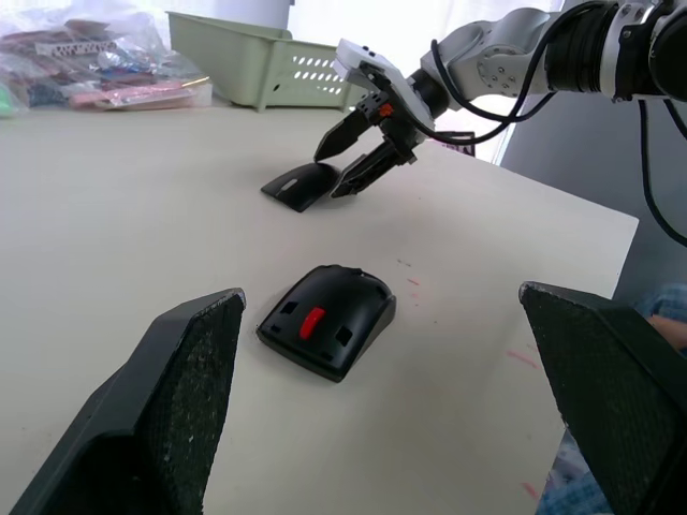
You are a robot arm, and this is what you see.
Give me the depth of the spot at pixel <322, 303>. Approximately 240 millimeters.
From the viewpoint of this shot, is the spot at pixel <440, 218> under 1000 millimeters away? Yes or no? Yes
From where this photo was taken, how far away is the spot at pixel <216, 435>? Approximately 84 millimeters.
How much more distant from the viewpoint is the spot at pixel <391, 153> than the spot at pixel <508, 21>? 71 millimeters behind.
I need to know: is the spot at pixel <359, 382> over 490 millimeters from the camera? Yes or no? No
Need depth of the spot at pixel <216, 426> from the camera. I'd say 84 millimeters.
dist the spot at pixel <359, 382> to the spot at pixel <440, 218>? roughly 277 millimeters
